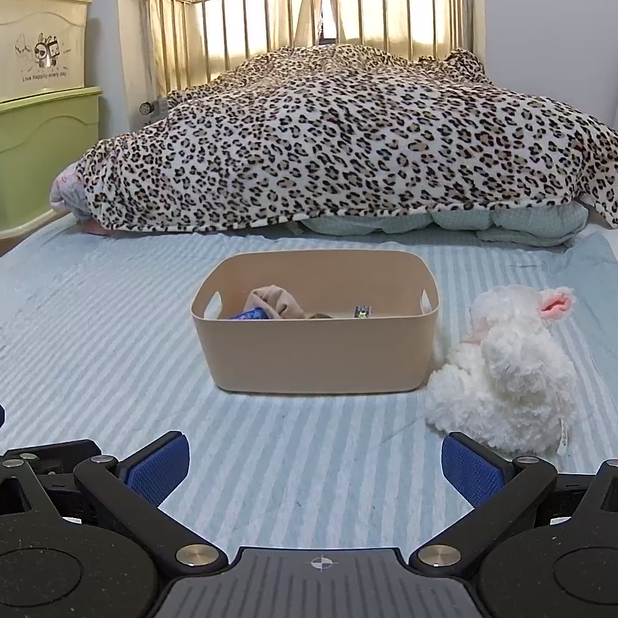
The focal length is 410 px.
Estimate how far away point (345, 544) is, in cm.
33.6
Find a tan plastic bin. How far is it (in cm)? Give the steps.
Location: (318, 357)
Opposite edges: (192, 322), (437, 322)
Span in the image = 437 - 192 = 245 px
Actual span ~ 27.5 cm
Distance = focal length * actual span / span in the image = 410 * 27.5 / 245 = 46.0 cm
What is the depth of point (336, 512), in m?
0.364
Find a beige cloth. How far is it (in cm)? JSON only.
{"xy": [277, 302], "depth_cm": 57.4}
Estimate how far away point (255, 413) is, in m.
0.478
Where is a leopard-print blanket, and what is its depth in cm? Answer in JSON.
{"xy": [357, 138], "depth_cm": 78.3}
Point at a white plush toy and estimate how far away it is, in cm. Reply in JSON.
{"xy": [505, 379], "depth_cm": 35.6}
